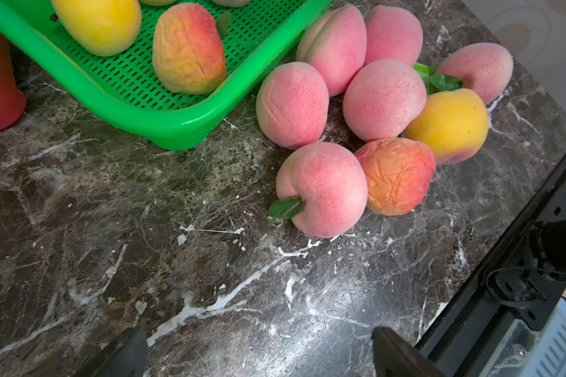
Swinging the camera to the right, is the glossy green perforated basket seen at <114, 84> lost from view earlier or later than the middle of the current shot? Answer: earlier
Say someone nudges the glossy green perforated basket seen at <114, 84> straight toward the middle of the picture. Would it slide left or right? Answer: right
